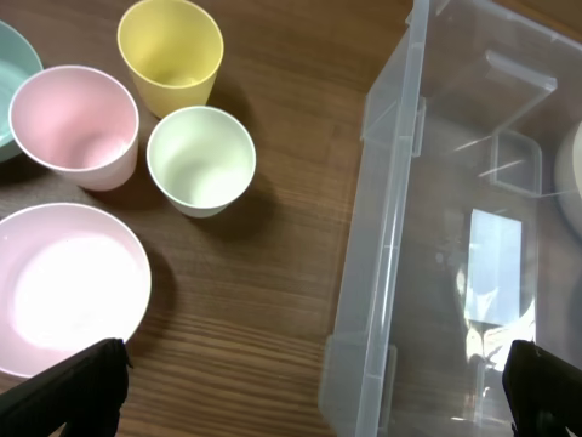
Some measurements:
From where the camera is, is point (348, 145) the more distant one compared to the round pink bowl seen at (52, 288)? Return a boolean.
True
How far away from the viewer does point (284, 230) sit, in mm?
I'd estimate 377 mm.
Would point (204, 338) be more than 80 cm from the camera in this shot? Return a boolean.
False
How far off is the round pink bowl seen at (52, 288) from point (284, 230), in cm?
About 19.4 cm, straight-line.
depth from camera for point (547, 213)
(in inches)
18.1 in, roughly.
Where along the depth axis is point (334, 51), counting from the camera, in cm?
Point (334, 51) sits about 43.6 cm away.
